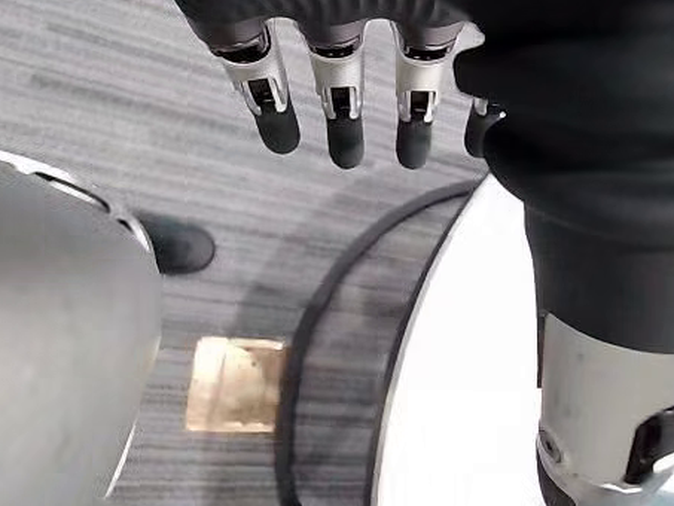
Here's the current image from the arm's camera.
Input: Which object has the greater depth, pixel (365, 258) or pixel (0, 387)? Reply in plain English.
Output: Looks like pixel (365, 258).
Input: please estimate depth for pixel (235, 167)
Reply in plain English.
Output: Depth: 61.3 centimeters.
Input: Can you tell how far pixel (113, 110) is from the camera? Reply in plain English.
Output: About 58.9 centimeters from the camera.
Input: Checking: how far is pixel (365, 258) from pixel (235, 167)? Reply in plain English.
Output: About 20.8 centimeters apart.
